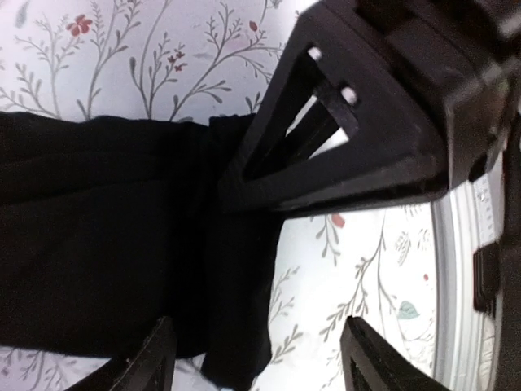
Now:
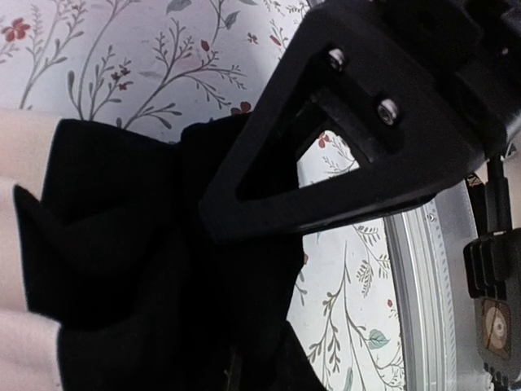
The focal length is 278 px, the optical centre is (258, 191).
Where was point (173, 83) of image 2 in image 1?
[224, 62]
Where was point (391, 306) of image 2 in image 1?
[426, 281]
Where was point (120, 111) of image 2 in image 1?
[177, 89]
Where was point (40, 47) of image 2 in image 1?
[103, 39]
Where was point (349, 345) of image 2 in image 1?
[378, 311]
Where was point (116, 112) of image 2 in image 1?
[173, 91]
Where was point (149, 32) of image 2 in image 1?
[200, 18]
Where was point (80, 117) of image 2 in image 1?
[142, 97]
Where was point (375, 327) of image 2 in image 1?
[407, 298]
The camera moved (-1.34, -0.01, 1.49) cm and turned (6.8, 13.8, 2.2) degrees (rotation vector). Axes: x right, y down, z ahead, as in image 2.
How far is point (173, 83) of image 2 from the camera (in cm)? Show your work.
In image 1: (224, 62)
Lens distortion: too large to triangulate
Estimated depth: about 11.9 cm
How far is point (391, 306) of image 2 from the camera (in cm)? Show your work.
In image 1: (426, 281)
Lens distortion: too large to triangulate
Estimated depth: about 18.5 cm
